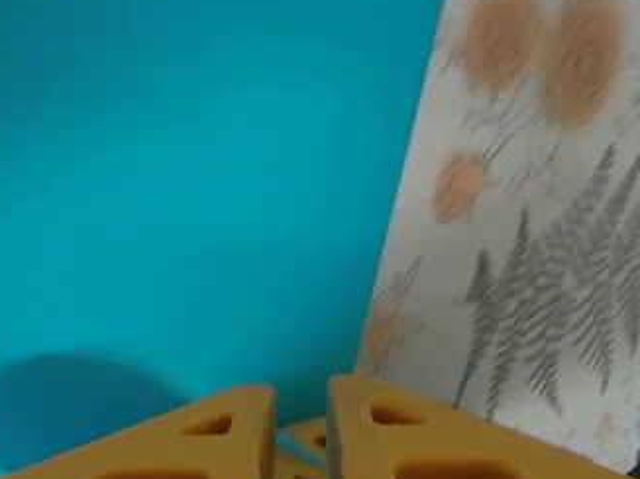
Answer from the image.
Question: Say whether the arm needs to shift left or right to align with the paper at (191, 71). Reply in plain English.
Answer: The paper is positioned to the gripper's left.

Question: Does the TCP fall short of the paper after 5in along its heading? Reply YES or NO.
Answer: NO

Question: Which way in the onboard image, up or down, gets the tool pointing at the paper? Reply in plain English.
Answer: Judging by the wrist camera, the tool tip reaches alignment with the paper by moving up.

